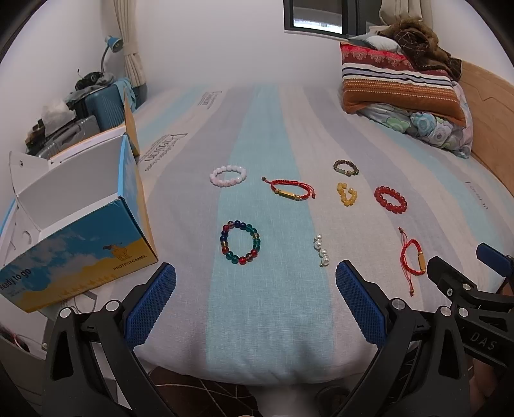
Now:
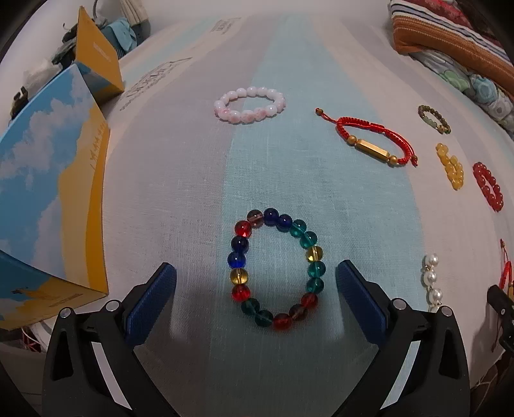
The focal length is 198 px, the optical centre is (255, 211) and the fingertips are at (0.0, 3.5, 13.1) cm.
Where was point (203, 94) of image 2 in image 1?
[201, 166]
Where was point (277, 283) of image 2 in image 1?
[240, 247]
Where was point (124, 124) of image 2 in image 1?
[152, 180]
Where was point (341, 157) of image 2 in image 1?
[271, 198]
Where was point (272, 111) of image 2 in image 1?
[239, 179]
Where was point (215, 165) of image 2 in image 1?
[212, 205]
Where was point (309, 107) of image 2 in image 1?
[259, 175]
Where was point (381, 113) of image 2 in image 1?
[303, 172]
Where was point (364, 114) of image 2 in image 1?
[291, 175]
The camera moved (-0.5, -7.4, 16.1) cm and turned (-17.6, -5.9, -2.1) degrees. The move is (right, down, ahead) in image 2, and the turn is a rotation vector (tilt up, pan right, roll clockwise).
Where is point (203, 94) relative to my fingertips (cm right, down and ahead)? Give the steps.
In image 1: (201, 166)
Lens distortion: too large to triangulate
Estimated depth ≈ 20.8 cm
Right of the camera ≈ -6.4 cm
Down from the camera ≈ -14.4 cm
Offset = (right, down, depth) - fingertips = (-6.4, -14.4, 20.8) - (0.0, 3.5, 13.1) = (-6.4, -17.9, 7.7) cm
If I closed now, would that point be between the fingertips? no
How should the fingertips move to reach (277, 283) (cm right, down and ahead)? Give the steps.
In image 1: (240, 247)
Lens distortion: small
Corrected for the turn = (240, 247) rotated by (17.6, 5.9, 2.1) degrees = (260, 185)
Shift in y = 185 - 283 = -98 px
Pixels from centre = 185 - 211 = -26 px
Depth = (focal length × move down - pixels from centre × move ahead) / shift = (198 × (-7.4) - (-26) × 16.1) / (-98) = (-1465.2 - (-418.6)) / (-98) = -1046.6 / (-98) = 10.7 cm
Right of the camera ≈ 1.3 cm
Down from the camera ≈ 4.1 cm
Offset = (right, down, depth) - fingertips = (1.3, 4.1, 10.7) - (0.0, 3.5, 13.1) = (1.3, 0.6, -2.4) cm
If I closed now, would that point be between the fingertips? yes
